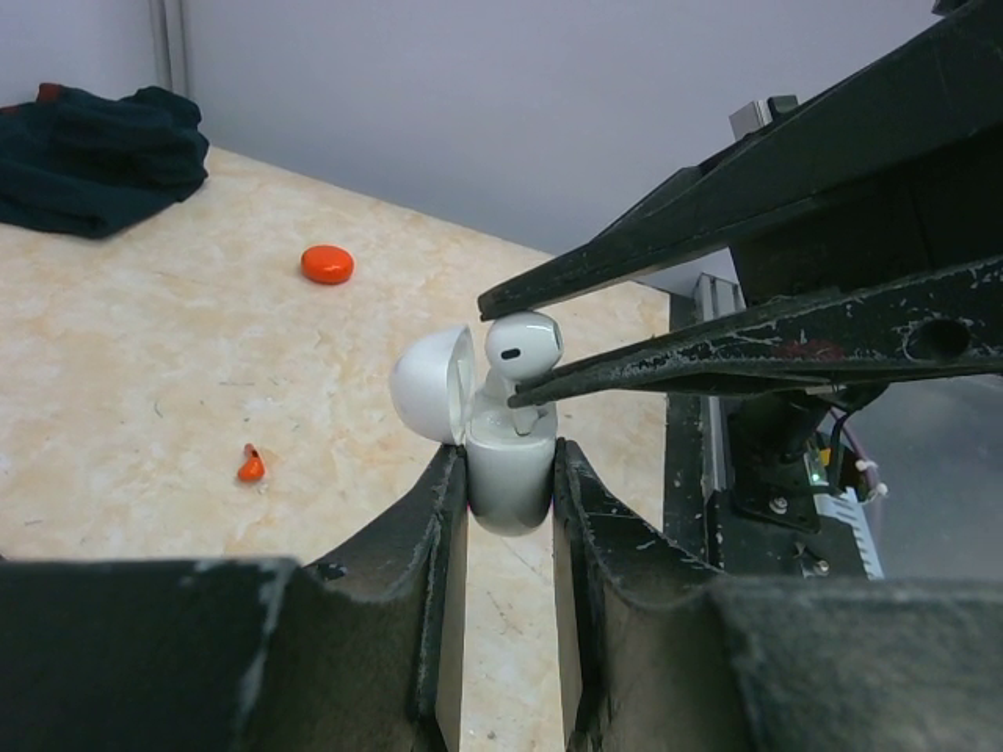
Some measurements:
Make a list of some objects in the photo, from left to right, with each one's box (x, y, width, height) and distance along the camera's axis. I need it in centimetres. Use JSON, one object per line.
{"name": "dark green cloth", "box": [0, 85, 208, 153], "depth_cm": 55.9}
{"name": "small orange object", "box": [237, 443, 28, 40], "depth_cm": 38.5}
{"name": "small orange object", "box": [301, 244, 53, 41], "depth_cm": 57.2}

